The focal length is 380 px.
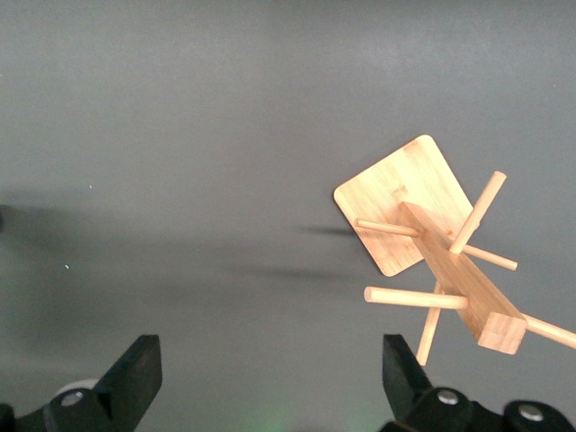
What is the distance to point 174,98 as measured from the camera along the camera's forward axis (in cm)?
56.5

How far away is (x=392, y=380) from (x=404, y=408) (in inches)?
0.62

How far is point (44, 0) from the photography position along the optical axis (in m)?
0.554

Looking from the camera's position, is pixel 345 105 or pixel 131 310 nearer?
pixel 345 105

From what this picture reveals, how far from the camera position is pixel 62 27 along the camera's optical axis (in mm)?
560

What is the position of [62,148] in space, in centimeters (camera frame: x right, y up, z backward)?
(-36.0, 10.7, -60.2)

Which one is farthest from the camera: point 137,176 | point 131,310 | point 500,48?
point 131,310

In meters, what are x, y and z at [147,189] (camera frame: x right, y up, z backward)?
(-0.223, 0.041, -0.602)

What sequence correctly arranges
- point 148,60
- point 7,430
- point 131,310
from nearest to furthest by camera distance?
point 7,430
point 148,60
point 131,310

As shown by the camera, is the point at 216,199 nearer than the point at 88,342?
Yes

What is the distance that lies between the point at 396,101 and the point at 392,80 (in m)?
0.030

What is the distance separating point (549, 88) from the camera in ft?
1.661

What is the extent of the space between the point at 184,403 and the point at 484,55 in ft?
2.414

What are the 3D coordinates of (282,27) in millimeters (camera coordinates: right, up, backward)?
(-8, 264, -526)

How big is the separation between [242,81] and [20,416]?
0.746 meters

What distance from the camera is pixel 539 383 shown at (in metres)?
0.601

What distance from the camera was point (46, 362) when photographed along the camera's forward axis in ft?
2.287

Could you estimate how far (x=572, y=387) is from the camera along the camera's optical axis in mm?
596

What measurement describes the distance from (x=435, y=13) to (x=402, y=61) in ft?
0.237

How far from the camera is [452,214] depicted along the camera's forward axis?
544mm

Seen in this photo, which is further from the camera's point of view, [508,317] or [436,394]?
[508,317]

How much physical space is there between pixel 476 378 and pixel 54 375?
0.745 metres

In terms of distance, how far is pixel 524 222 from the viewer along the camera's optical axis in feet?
1.798
